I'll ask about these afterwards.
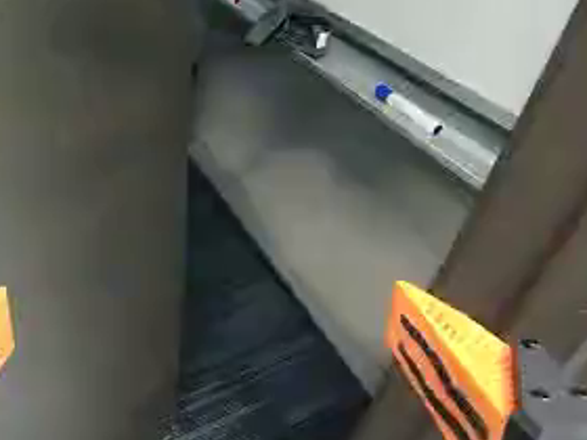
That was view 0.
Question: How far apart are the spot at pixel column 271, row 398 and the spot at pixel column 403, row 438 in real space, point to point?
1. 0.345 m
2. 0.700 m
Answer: 2. 0.700 m

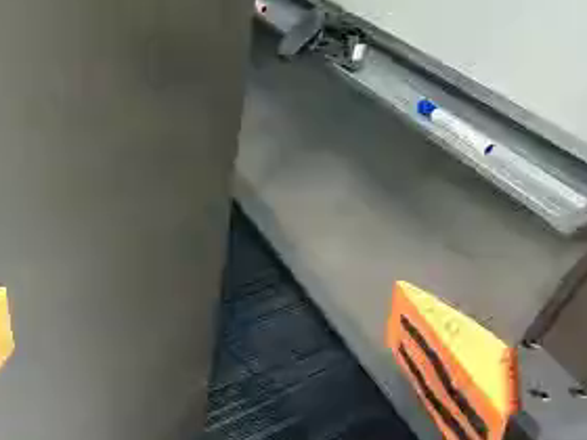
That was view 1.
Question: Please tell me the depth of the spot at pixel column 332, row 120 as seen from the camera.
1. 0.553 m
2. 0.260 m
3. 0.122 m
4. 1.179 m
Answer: 4. 1.179 m

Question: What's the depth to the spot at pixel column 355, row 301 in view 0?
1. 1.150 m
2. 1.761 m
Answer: 1. 1.150 m

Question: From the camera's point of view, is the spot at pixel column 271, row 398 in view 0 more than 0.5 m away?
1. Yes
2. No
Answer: 1. Yes

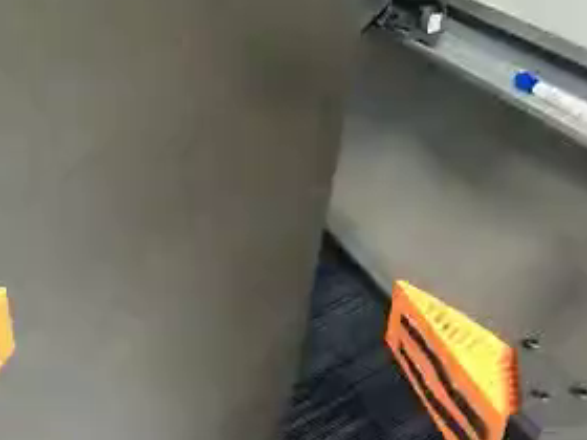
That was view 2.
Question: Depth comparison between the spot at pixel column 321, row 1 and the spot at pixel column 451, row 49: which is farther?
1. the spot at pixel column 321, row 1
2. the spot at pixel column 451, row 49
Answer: 2. the spot at pixel column 451, row 49

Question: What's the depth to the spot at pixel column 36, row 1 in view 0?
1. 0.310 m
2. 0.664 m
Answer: 1. 0.310 m

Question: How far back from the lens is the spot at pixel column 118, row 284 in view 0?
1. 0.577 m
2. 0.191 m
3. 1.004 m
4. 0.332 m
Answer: 1. 0.577 m

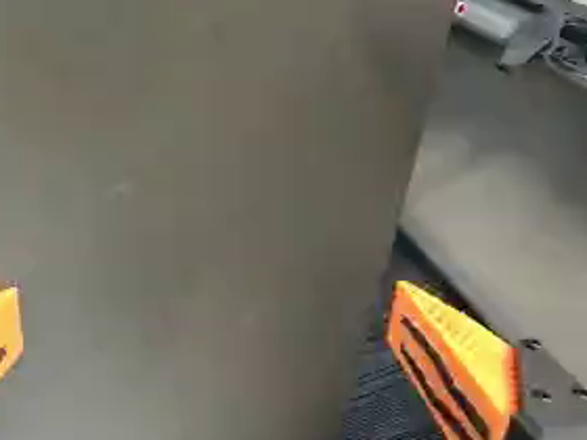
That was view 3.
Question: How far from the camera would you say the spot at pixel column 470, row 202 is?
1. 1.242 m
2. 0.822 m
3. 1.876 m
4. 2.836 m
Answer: 1. 1.242 m

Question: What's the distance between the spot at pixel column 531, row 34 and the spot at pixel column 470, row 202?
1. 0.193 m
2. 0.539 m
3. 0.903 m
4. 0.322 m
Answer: 2. 0.539 m

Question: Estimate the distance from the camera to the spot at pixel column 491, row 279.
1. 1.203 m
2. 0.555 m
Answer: 1. 1.203 m

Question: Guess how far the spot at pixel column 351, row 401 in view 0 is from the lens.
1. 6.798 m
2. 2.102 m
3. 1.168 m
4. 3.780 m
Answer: 3. 1.168 m

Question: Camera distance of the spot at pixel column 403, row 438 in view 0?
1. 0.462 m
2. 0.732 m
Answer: 1. 0.462 m

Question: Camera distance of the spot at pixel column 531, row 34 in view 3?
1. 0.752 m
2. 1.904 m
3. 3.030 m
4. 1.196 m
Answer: 1. 0.752 m

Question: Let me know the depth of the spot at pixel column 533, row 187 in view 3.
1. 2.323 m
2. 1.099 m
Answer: 2. 1.099 m

